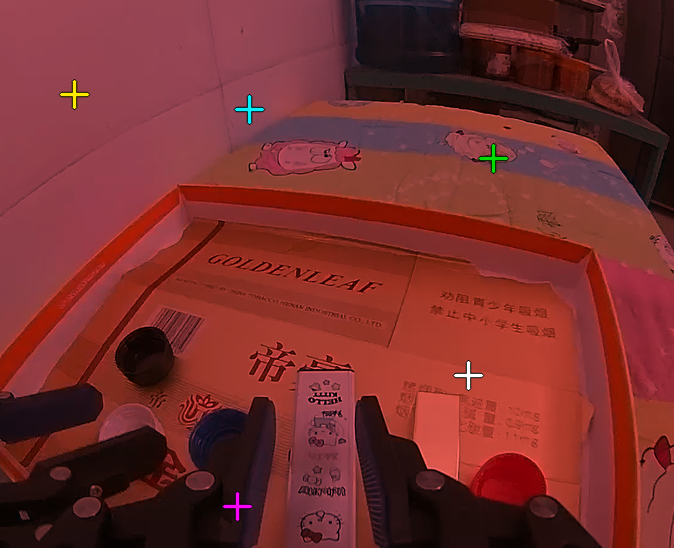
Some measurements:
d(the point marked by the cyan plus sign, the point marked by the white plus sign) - 453 mm
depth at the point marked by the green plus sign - 389 mm
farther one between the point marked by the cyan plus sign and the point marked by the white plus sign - The point marked by the cyan plus sign
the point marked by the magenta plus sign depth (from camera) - 69 mm
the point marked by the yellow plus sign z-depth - 226 mm
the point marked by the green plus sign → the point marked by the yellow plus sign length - 416 mm
